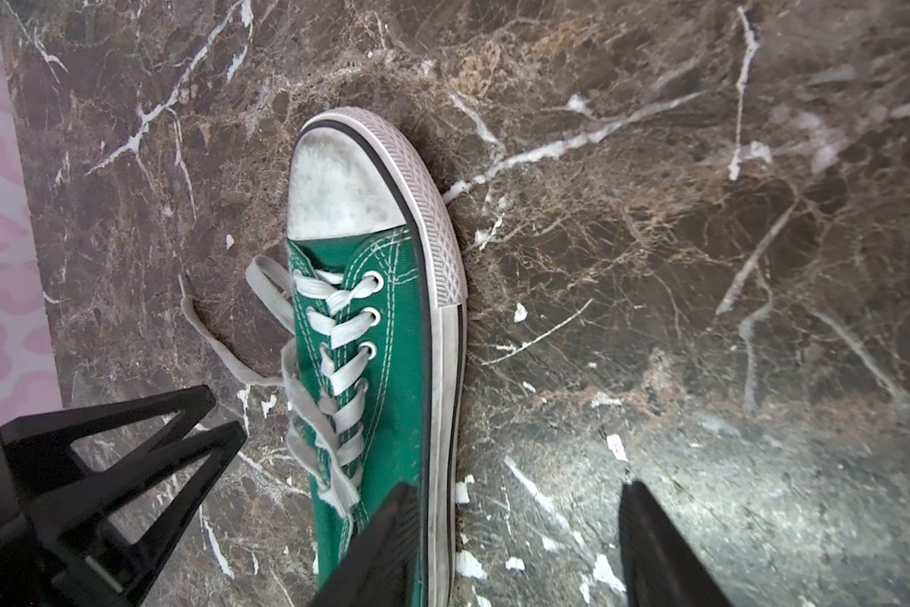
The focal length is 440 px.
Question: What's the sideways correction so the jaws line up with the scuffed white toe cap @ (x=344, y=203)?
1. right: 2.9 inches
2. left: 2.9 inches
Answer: 2.

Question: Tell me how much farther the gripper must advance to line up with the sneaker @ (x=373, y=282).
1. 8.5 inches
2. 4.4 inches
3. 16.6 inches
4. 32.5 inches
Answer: 2.

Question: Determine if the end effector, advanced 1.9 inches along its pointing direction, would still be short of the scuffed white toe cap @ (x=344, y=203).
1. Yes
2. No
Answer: 1.

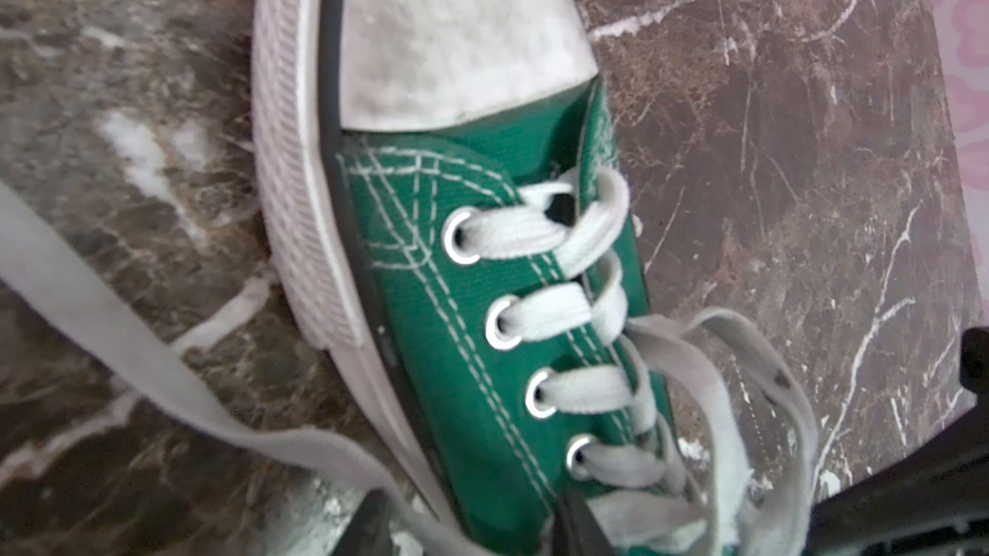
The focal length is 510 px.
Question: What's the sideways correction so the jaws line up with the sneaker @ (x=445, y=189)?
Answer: left: 0.1 inches

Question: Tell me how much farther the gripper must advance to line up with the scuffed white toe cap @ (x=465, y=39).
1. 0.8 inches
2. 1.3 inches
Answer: 2.

